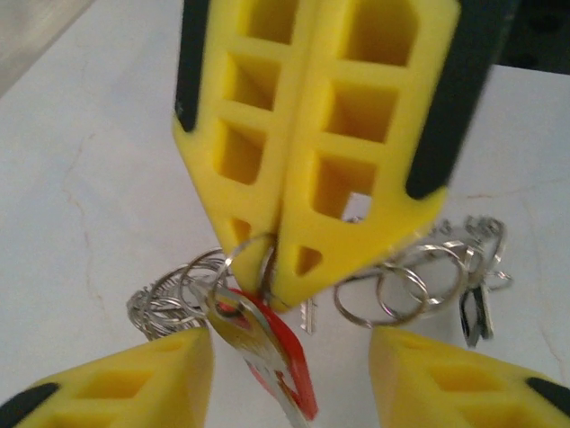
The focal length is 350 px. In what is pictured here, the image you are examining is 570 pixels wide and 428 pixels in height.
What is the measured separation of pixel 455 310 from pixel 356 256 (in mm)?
150

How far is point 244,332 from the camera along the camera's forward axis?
7.5 cm

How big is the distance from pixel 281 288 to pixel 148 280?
205 millimetres

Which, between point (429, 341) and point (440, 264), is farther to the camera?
point (440, 264)

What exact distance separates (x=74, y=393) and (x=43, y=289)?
256mm

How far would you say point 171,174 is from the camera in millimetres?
297

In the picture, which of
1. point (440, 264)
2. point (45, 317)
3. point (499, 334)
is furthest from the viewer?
point (45, 317)

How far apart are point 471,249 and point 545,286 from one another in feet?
0.12

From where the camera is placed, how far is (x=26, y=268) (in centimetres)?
28.5

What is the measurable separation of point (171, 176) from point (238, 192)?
248 millimetres

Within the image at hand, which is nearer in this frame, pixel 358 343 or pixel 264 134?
pixel 264 134

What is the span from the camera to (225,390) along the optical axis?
19.1 centimetres

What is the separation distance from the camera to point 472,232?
0.20m

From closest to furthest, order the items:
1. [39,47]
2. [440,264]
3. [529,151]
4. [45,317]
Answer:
[440,264] → [529,151] → [45,317] → [39,47]

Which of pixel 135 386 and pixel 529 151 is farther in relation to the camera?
pixel 529 151

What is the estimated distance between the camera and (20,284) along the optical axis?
277mm

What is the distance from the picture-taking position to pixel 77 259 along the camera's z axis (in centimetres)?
27.4

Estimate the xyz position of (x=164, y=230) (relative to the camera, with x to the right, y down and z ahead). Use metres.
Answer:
(-0.090, 0.012, 0.265)

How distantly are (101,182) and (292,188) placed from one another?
0.31 meters

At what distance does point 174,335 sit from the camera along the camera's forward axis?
3.37 inches

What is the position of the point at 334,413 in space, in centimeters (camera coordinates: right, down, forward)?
(2.4, 9.7, 17.1)

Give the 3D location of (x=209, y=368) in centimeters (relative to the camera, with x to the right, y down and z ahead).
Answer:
(-2.0, 4.0, 9.2)

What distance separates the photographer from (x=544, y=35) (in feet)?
0.26
